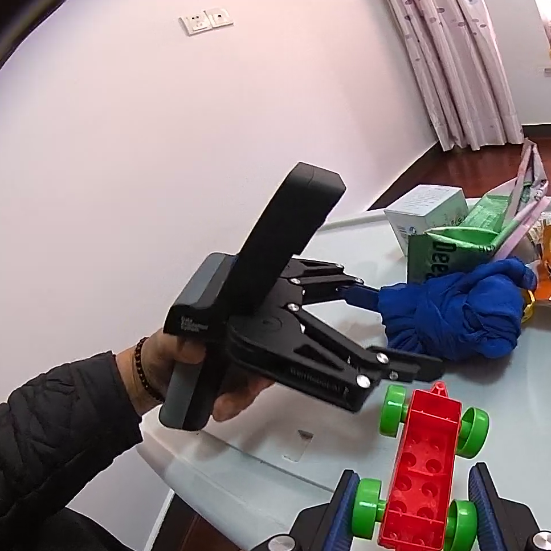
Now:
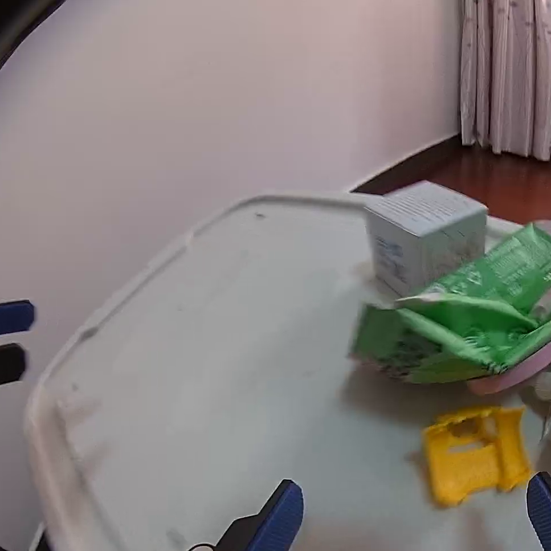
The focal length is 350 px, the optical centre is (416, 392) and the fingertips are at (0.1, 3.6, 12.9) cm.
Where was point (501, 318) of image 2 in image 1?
[480, 233]
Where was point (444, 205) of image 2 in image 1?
[434, 195]
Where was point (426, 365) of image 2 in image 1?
[450, 264]
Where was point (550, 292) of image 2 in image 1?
[505, 218]
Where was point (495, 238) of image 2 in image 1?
[471, 208]
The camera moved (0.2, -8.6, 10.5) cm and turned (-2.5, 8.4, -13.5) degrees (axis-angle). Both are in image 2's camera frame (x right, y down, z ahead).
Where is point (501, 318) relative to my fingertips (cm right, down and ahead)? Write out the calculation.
Same point in image 1: (480, 233)
Lens distortion: too large to triangulate
Estimated depth ≈ 14.5 cm
Right of the camera ≈ 3.7 cm
Down from the camera ≈ -3.2 cm
Offset = (right, down, depth) - fingertips = (3.7, -3.2, 14.5) - (0.1, 3.6, 12.9) = (3.6, -6.8, 1.6) cm
Between the fingers? no
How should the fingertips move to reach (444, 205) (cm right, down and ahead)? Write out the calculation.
Same point in image 1: (434, 195)
Lens distortion: too large to triangulate
Estimated depth ≈ 20.2 cm
Right of the camera ≈ 1.8 cm
Down from the camera ≈ -12.0 cm
Offset = (right, down, depth) - fingertips = (1.8, -12.0, 20.2) - (0.1, 3.6, 12.9) = (1.7, -15.6, 7.3) cm
Between the fingers? no
